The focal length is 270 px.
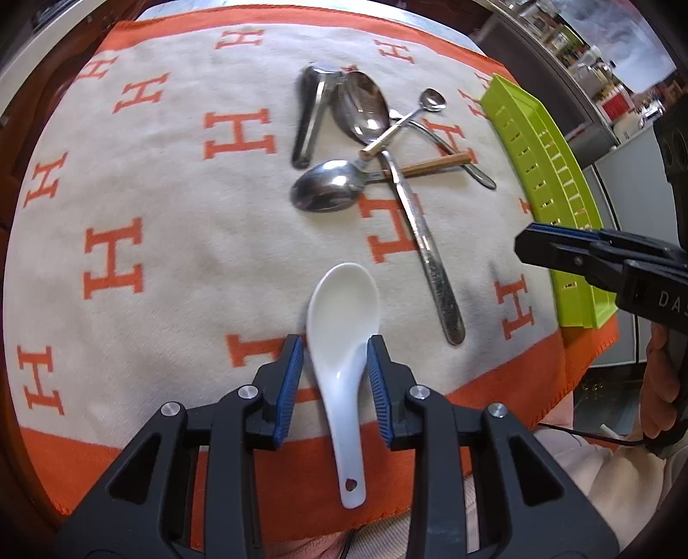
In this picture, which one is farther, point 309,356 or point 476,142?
point 476,142

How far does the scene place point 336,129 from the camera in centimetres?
16.6

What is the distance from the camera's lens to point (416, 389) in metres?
0.078

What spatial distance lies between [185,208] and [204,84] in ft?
0.385

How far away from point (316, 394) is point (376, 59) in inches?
11.65

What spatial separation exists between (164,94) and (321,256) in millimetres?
183

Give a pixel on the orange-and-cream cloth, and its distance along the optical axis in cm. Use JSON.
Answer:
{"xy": [172, 258], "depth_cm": 11.9}

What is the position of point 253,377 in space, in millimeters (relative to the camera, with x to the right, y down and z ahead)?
(-40, 52, 116)

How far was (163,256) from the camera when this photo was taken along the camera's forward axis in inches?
4.63

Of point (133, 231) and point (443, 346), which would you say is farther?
point (443, 346)

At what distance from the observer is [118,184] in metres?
0.117

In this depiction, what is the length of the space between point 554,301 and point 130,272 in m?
0.327

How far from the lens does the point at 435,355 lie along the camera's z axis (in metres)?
0.142

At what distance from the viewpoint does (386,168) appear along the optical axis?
0.540 feet

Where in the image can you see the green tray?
(542, 142)

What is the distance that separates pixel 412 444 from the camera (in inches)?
2.57

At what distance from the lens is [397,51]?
22.6cm

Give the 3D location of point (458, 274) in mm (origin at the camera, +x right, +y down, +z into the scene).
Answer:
(79, 3, 160)

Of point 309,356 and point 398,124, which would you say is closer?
point 309,356

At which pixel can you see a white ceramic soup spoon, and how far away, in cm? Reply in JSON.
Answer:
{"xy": [344, 340], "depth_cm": 12.8}
